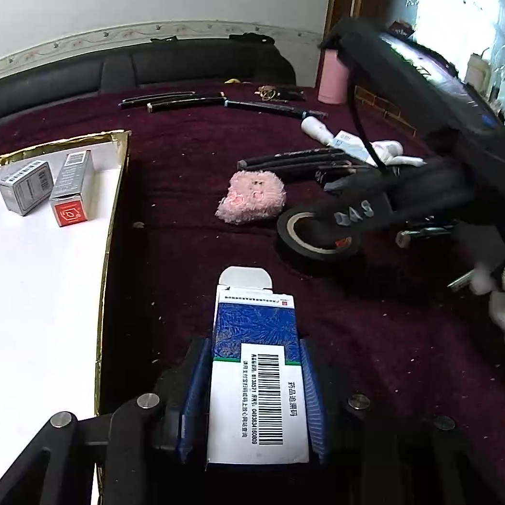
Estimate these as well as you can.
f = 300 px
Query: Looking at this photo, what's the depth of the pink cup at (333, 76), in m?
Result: About 0.527 meters from the camera.
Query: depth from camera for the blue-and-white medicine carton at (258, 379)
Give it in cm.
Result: That's 9.7 centimeters.
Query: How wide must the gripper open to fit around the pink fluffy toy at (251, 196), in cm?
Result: 4.5 centimeters or so.
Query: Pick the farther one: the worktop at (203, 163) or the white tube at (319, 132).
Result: The white tube is further.
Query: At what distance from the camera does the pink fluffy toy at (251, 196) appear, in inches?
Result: It's about 8.0 inches away.
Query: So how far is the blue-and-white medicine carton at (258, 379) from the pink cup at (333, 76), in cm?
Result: It comes to 65.7 centimeters.
